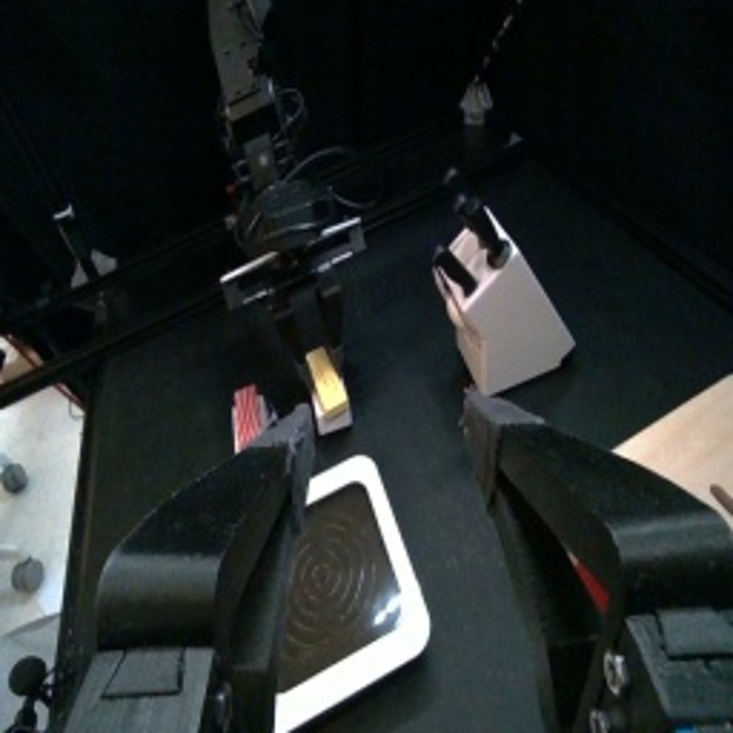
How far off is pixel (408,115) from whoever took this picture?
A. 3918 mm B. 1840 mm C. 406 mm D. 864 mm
D
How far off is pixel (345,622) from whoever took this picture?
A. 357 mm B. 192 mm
A
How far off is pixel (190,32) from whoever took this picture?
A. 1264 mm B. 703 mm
B
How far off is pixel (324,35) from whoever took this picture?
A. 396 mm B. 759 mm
B
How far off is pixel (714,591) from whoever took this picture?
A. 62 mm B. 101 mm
A
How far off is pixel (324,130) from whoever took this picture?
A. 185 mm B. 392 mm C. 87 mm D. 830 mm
D
